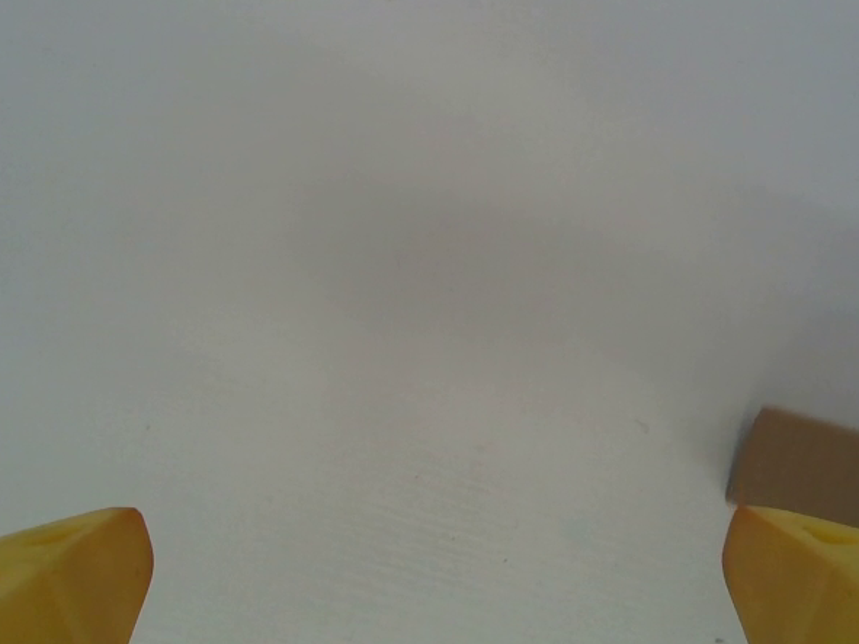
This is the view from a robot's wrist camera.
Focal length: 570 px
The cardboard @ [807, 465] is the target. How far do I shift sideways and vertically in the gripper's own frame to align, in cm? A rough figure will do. right: 15 cm / down: 8 cm
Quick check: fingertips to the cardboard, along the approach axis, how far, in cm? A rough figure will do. 11 cm
